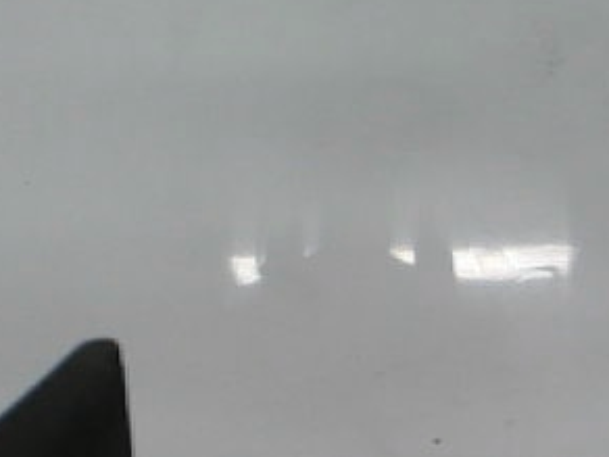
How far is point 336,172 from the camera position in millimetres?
316

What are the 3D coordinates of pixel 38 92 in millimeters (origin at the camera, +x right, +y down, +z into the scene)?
(-81, -42, 320)

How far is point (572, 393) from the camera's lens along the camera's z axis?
314 millimetres

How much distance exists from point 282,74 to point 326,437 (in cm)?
11.2

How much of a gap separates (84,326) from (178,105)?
0.073 m

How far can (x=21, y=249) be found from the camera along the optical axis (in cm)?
32.2

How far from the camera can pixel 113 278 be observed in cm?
32.1

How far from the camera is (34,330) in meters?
0.323

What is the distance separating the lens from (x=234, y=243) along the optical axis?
0.319 m

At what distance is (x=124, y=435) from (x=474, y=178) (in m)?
0.216

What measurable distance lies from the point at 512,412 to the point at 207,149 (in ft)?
0.405

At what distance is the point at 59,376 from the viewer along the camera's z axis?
107 millimetres

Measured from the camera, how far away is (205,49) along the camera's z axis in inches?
12.48

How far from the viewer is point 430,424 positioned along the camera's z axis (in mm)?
317

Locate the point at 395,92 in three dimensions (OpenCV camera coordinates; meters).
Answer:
(0.028, -0.042, 0.314)

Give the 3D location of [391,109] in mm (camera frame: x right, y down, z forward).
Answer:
(27, -37, 315)

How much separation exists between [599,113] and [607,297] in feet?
0.187

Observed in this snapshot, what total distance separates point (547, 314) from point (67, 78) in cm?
16.5
